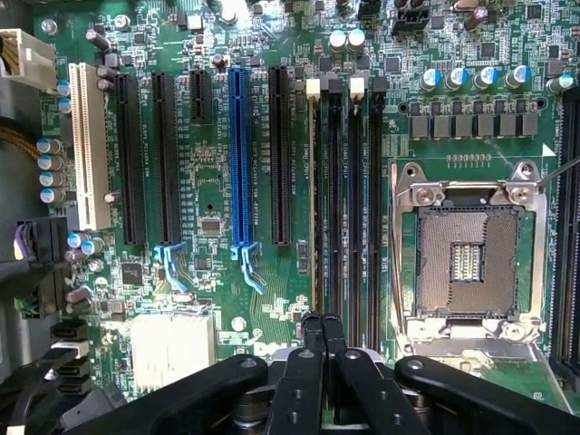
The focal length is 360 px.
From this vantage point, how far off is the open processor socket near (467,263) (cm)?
Roughly 18.3 centimetres from the viewpoint.
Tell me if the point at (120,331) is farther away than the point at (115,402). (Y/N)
Y.
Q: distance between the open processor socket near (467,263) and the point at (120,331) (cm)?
Best guess: 19.6 centimetres.
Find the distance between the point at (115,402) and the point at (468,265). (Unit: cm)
It's about 18.4 centimetres.
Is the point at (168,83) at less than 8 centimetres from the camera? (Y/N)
N.
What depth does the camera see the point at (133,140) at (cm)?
The depth is 19.0 centimetres.
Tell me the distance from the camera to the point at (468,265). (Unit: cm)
The depth is 18.4 centimetres.
